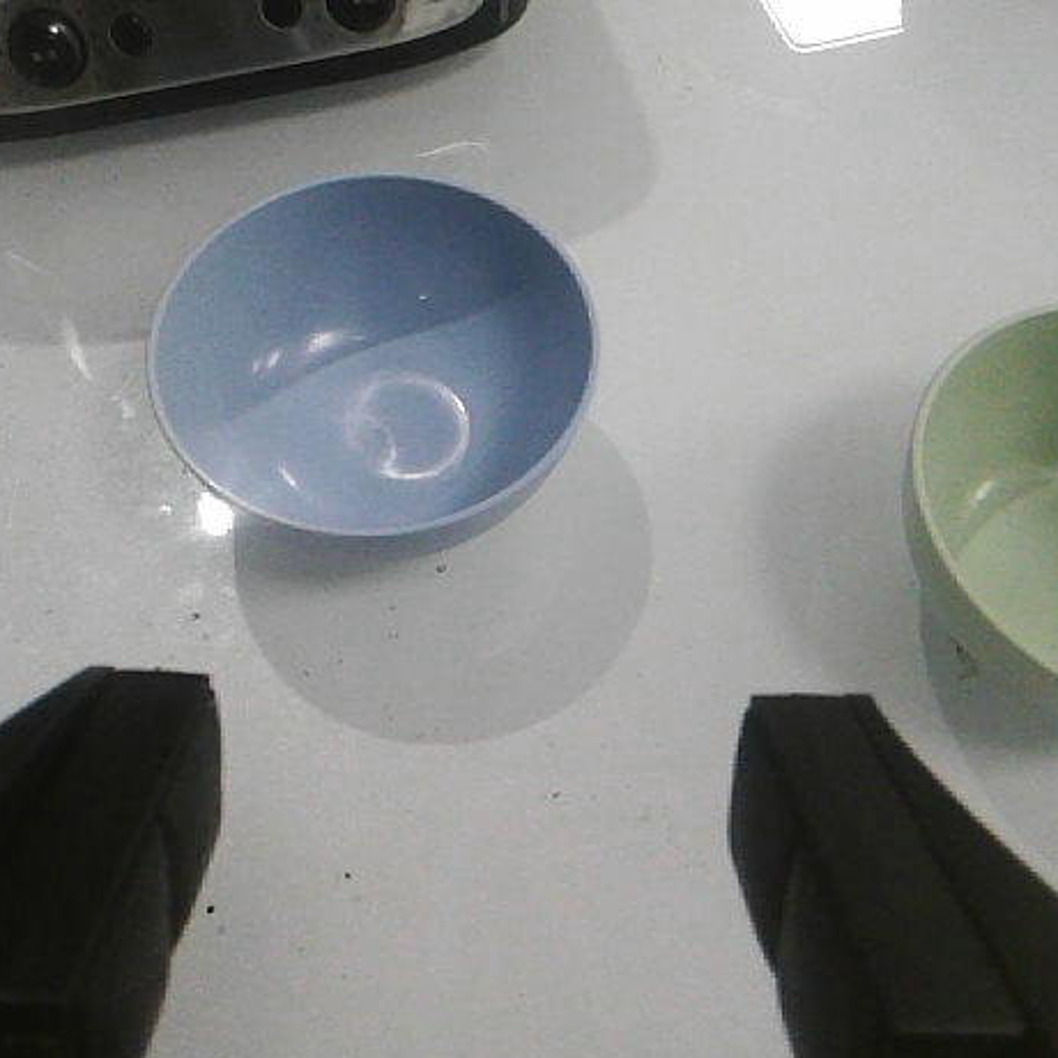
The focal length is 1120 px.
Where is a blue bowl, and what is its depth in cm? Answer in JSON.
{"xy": [371, 350], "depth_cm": 39.5}
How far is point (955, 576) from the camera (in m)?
0.295
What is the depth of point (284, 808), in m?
0.326
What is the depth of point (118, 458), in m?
0.385
